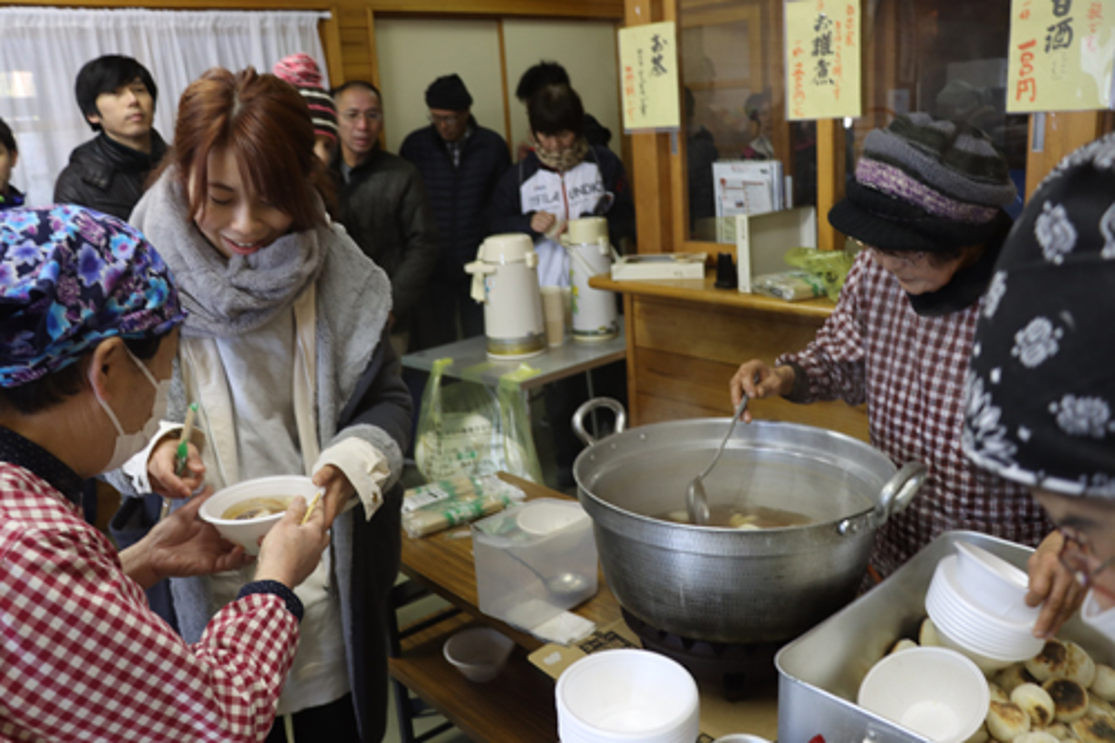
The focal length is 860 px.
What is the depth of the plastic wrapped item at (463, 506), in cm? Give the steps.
Opposite edges: (402, 523), (520, 489)
True span ~ 29.3 cm
Apparent span = sqrt((520 - 402)**2 + (523 - 489)**2) = 123 px
Depth = focal length * true span / apparent span = 860 * 29.3 / 123 = 204.9 cm
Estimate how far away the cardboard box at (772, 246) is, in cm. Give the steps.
Opposite edges: (750, 214), (750, 292)
True span ~ 25.2 cm
Apparent span = 292 - 214 = 78 px
Depth = focal length * true span / apparent span = 860 * 25.2 / 78 = 277.8 cm
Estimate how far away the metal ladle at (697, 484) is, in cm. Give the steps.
Opposite edges: (744, 394), (701, 525)
True span ~ 22.6 cm
Apparent span = sqrt((744 - 701)**2 + (525 - 394)**2) = 138 px
Depth = focal length * true span / apparent span = 860 * 22.6 / 138 = 140.8 cm
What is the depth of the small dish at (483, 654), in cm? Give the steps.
Opposite edges: (450, 636), (502, 668)
True span ~ 14.2 cm
Apparent span = sqrt((502 - 450)**2 + (668 - 636)**2) = 61 px
Depth = focal length * true span / apparent span = 860 * 14.2 / 61 = 200.2 cm
